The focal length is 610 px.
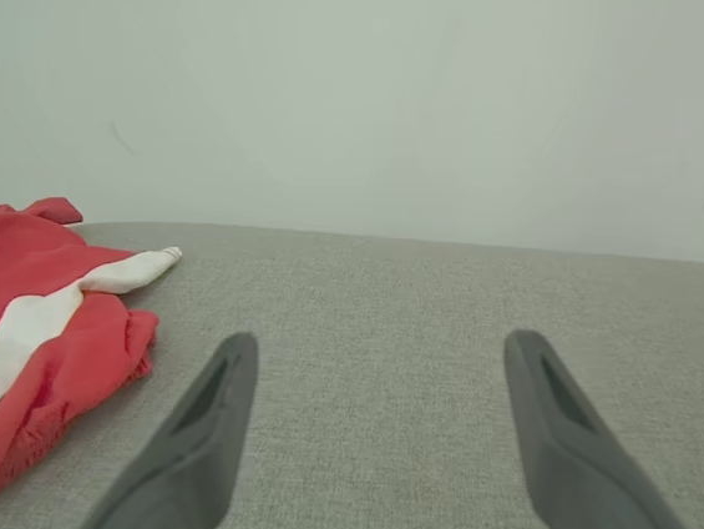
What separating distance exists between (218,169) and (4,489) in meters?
0.439

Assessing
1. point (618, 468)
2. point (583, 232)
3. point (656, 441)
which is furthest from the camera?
point (583, 232)

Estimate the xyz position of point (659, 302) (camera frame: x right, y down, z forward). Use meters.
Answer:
(0.188, 0.023, 0.364)

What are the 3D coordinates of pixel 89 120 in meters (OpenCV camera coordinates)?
(-0.258, -0.140, 0.628)

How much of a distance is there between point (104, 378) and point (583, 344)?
23.5cm

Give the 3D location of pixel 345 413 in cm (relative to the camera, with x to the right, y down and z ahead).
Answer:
(-0.2, 6.7, 26.6)

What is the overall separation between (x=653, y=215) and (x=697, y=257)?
0.068 meters

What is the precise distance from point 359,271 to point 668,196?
36.6cm

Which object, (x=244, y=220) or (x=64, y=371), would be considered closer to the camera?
(x=64, y=371)

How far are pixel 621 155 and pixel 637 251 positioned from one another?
0.101 metres

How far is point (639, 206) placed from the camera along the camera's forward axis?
597mm

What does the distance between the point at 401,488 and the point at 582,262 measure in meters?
0.260

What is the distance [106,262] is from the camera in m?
0.375

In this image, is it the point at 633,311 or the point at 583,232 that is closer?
the point at 633,311

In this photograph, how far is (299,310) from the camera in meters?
0.349

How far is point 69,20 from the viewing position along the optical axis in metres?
0.594

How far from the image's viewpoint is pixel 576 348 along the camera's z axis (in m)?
0.311

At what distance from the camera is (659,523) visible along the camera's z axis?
67 millimetres

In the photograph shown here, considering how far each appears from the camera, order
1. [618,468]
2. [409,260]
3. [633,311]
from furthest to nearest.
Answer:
1. [409,260]
2. [633,311]
3. [618,468]

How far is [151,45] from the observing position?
59.4 cm

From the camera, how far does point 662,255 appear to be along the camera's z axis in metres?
0.612

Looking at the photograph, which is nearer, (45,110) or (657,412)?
(657,412)

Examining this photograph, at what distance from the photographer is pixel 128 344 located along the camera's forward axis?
27.7cm
